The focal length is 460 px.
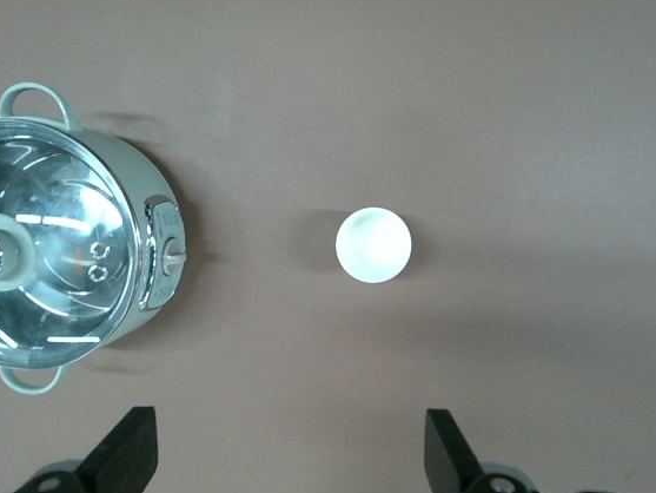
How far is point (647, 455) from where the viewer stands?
1.873 feet

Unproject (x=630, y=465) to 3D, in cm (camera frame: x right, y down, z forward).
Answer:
(38.4, 27.7, 57.3)

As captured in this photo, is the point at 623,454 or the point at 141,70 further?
the point at 623,454

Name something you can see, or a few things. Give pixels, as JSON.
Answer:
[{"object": "glass lid", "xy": [45, 267]}]

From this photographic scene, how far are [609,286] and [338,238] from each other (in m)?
0.340

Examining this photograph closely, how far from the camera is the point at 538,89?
1.726 ft

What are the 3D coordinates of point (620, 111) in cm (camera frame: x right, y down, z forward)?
(33.2, -15.3, 52.6)

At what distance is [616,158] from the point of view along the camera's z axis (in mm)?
532

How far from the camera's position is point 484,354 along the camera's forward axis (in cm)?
56.3

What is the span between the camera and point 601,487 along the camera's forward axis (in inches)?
22.74

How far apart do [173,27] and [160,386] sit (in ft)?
1.442

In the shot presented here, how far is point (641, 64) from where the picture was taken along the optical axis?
1.707ft

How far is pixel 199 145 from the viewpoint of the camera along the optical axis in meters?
0.545

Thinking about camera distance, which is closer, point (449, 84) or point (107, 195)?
point (107, 195)

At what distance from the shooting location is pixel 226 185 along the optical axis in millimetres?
549

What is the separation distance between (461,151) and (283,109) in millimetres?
213

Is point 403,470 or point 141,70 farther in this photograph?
point 403,470

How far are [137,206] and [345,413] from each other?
0.355 metres
